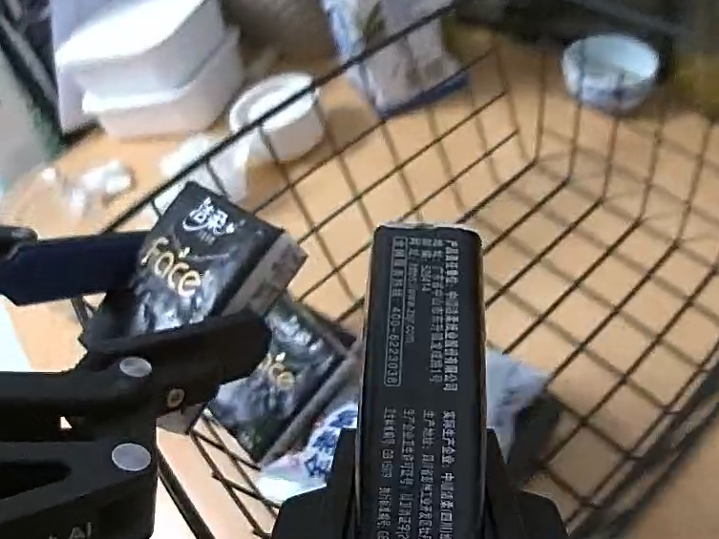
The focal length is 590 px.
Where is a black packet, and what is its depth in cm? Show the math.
Pixel: (423, 337)
Endpoints: (360, 409), (485, 410)
Size in pixels = √((485 - 360)² + (410 - 409)²) = 125 px
Actual size ≈ 2.1 cm
Distance = focal length · actual size / size in pixels = 590 · 2.1 / 125 = 9.9 cm
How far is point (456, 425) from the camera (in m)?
0.095
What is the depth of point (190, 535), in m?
0.250
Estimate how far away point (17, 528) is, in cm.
5.7
